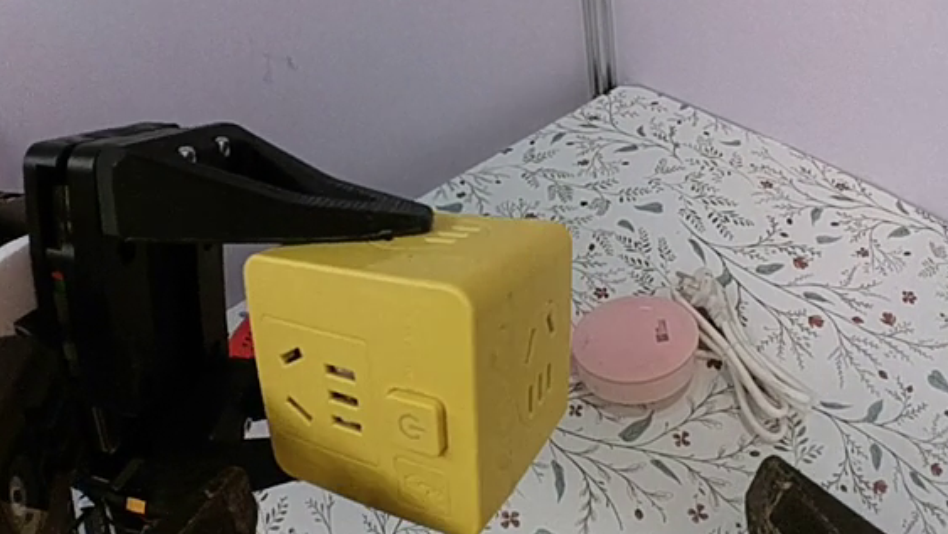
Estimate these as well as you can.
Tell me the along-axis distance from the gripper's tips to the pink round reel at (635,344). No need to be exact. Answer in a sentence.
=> For the fingertips to be even with the pink round reel at (635,344), the arm must advance 28 centimeters.
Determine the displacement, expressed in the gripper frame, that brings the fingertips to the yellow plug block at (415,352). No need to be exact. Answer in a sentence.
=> In the end effector's own frame, reaching the yellow plug block at (415,352) takes a move of 2 centimeters left, 2 centimeters up and 2 centimeters forward.
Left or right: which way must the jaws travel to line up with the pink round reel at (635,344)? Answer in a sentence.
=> The side of the gripper that the pink round reel at (635,344) is on is the right.
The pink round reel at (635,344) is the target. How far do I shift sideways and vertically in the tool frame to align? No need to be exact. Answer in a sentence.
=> To line the gripper up with the pink round reel at (635,344) in its own frame, it should move 11 centimeters right and 19 centimeters down.
